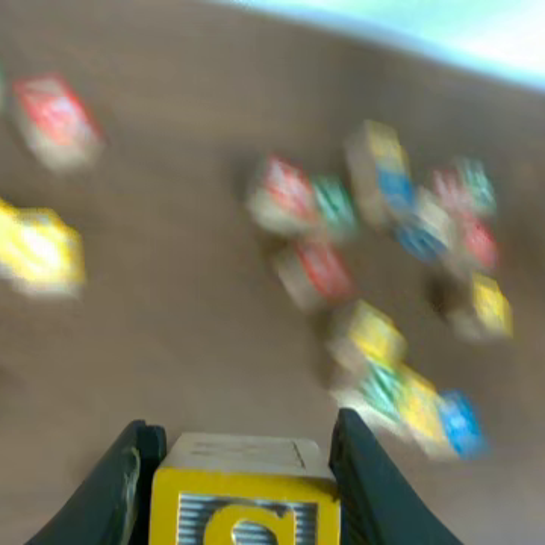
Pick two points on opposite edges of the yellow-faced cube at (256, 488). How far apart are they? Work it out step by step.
Actual span ≈ 2.9 cm
Edges: (153, 488), (336, 488)
Apparent span = 336 - 153 = 183 px
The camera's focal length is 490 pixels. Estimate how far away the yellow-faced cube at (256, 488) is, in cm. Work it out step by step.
Depth = focal length * actual span / apparent span = 490 * 2.9 / 183 = 7.8 cm
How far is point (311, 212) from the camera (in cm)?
35.2
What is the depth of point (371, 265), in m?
0.393
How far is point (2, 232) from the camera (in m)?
0.257
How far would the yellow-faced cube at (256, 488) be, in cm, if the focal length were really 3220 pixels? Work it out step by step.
Depth = focal length * actual span / apparent span = 3220 * 2.9 / 183 = 51.0 cm
